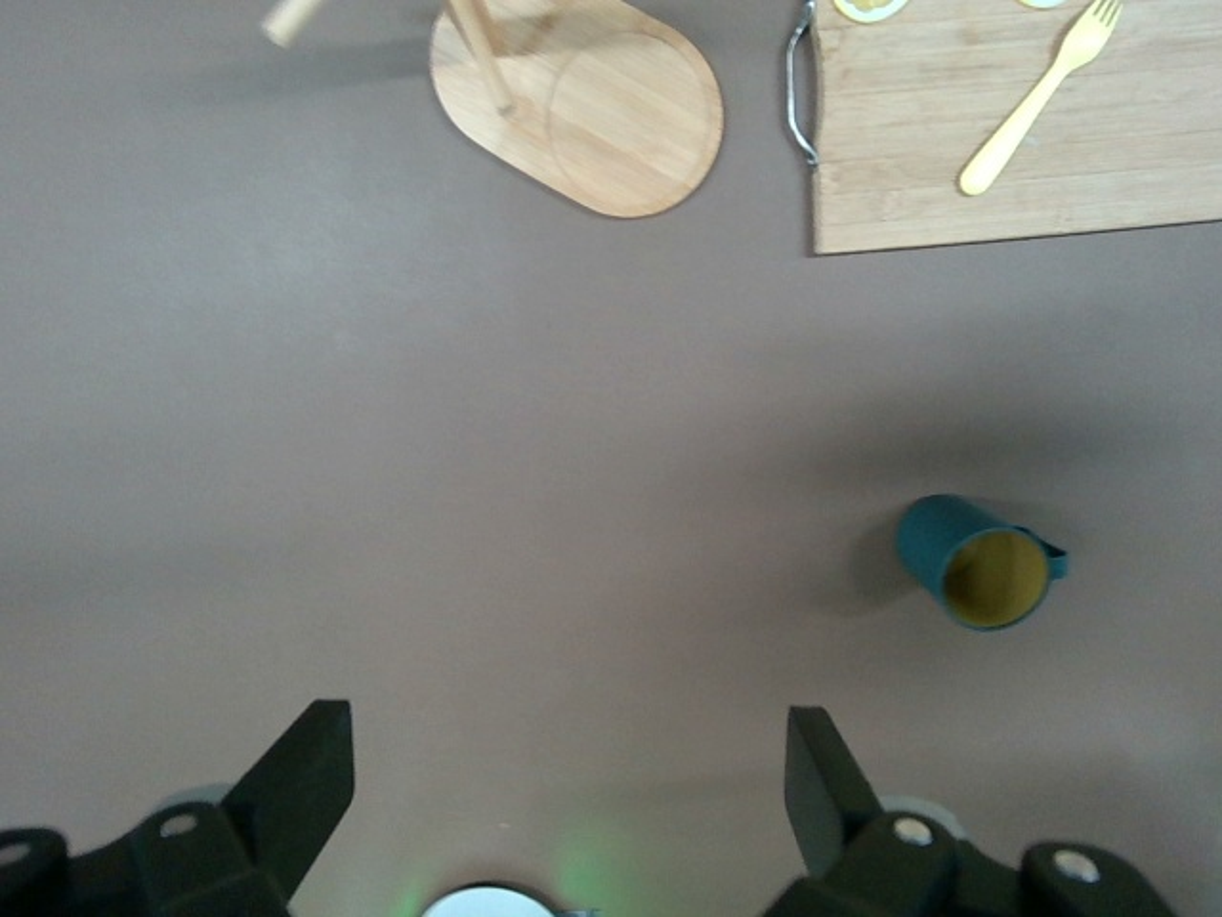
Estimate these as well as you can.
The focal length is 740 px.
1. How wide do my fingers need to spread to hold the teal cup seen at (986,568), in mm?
83 mm.
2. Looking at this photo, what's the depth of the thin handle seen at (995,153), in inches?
21.1 in.
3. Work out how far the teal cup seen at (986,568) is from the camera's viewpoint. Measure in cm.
59.7 cm.
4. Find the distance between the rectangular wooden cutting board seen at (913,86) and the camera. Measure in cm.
53.0 cm.
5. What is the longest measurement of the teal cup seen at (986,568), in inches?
4.7 in.
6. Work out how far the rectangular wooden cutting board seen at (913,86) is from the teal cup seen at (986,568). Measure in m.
0.373 m.
